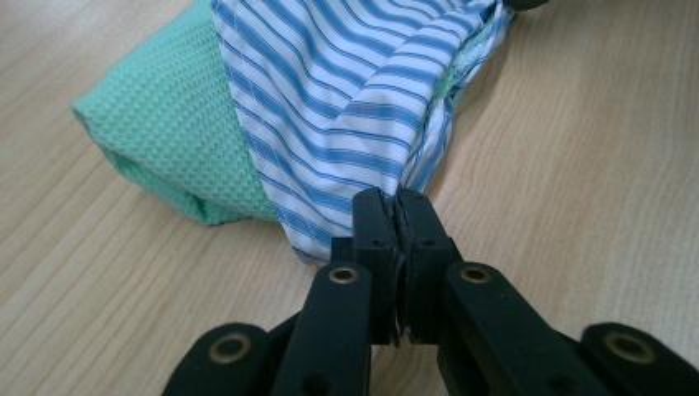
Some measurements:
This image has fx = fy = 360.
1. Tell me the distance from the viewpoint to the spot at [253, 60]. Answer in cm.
10.4 centimeters from the camera.
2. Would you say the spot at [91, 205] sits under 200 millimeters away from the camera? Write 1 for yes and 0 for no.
1
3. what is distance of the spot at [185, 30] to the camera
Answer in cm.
Somewhere near 11.2 centimeters.
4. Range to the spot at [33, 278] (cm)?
Its depth is about 12.6 centimeters.
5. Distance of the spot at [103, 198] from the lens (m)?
About 0.138 meters.
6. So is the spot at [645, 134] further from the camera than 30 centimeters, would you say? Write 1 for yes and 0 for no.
0
